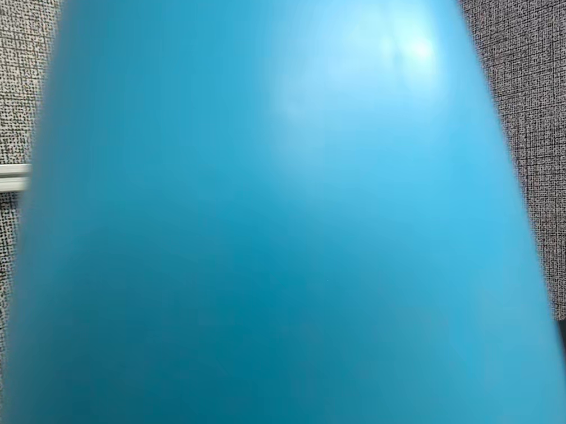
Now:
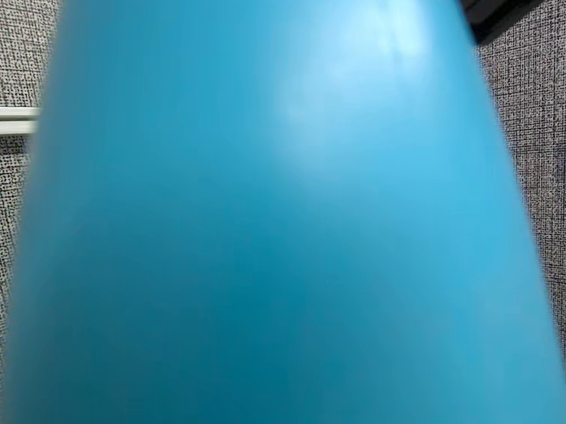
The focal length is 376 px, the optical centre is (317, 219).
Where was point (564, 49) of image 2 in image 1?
out of view
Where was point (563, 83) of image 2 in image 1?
out of view
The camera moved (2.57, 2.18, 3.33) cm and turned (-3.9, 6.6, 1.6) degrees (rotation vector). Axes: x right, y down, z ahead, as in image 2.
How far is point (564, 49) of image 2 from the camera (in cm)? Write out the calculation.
Same point in image 1: out of view, so can't triangulate
Depth by eye ≈ 59.2 cm
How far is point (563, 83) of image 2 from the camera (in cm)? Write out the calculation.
Same point in image 1: out of view, so can't triangulate
Depth by eye ≈ 60.2 cm
